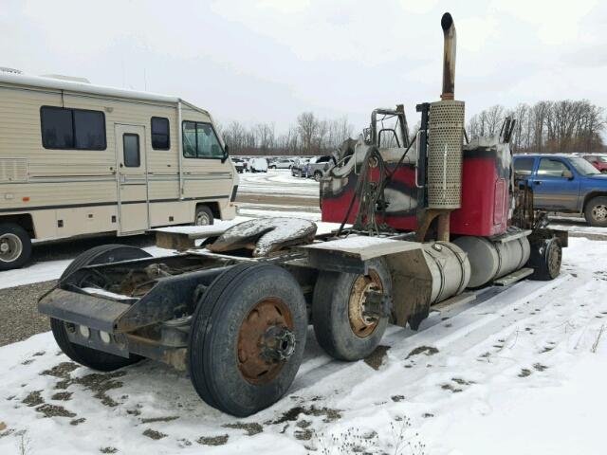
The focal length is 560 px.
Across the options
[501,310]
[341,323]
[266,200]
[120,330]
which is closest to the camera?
[120,330]

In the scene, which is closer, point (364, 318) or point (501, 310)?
point (364, 318)

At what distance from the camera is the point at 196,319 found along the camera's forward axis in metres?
3.50

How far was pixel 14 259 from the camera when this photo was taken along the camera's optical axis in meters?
9.03

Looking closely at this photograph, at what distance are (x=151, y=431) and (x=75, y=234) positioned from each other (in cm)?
701

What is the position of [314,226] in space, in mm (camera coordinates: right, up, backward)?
(105, 14, -5402)

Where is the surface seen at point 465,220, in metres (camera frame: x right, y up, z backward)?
(1.86, 0.08, -6.46)

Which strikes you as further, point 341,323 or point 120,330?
point 341,323

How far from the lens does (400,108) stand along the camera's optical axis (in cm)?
757

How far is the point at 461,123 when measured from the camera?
615cm

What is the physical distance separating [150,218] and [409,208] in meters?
6.12

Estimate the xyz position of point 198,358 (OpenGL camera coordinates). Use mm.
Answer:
(-643, -806, -3447)

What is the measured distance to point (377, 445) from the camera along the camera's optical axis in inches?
133

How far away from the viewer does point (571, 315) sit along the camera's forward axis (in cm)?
626

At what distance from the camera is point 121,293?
450 cm

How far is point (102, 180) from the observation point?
10109 mm

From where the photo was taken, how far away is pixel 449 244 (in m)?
6.22

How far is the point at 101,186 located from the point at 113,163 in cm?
49

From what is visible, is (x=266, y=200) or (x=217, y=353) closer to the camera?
(x=217, y=353)

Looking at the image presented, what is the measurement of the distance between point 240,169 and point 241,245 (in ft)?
166

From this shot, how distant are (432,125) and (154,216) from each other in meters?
6.60

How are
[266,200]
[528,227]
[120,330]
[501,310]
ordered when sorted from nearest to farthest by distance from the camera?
[120,330] → [501,310] → [528,227] → [266,200]

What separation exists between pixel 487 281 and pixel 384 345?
2183 mm
